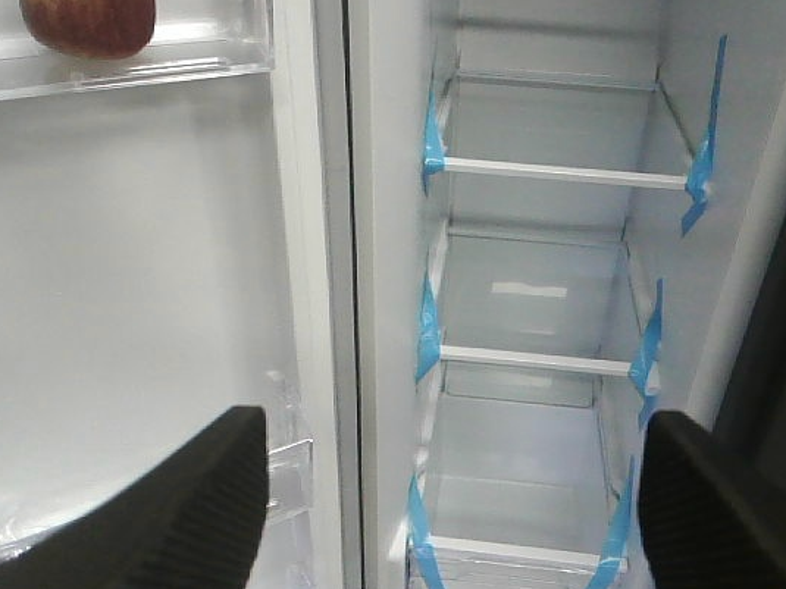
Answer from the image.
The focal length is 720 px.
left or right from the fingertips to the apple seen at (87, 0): Left.
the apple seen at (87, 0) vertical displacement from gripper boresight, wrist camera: Up: 7.0 centimetres.
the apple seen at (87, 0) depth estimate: 35.0 centimetres.
